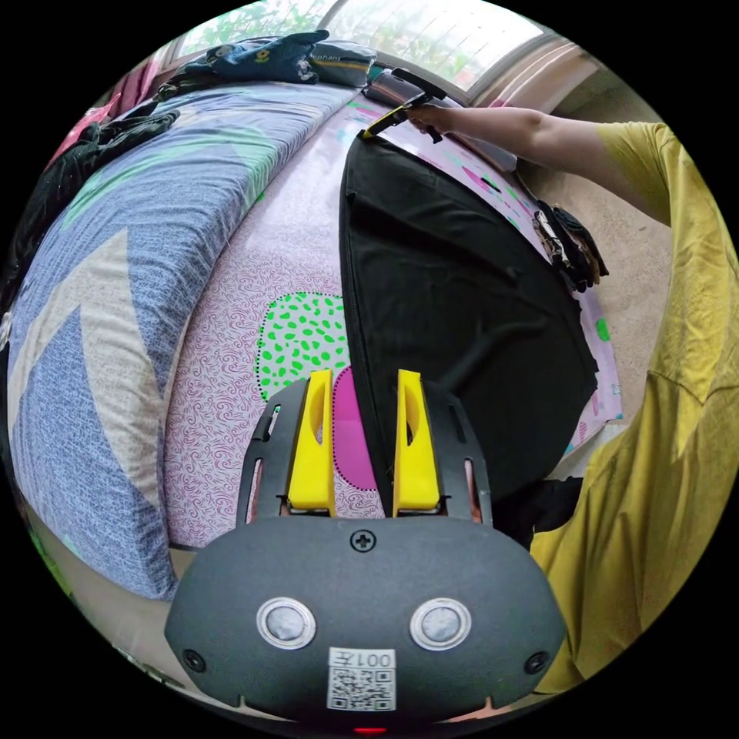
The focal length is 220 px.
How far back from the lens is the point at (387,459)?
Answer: 221 mm
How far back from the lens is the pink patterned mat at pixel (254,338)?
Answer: 196 mm
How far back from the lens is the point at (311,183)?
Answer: 276 mm
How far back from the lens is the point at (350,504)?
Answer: 197 mm
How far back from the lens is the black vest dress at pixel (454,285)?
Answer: 339 mm
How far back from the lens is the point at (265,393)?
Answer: 190 mm
